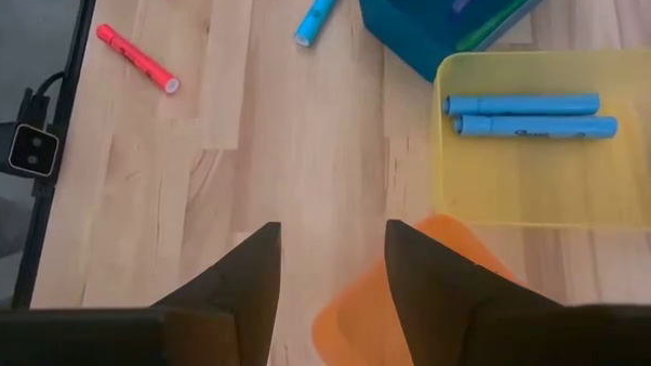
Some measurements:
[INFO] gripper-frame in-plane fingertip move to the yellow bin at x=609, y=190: Right: 239 mm, then down: 54 mm
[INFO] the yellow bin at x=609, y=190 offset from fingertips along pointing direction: 165 mm
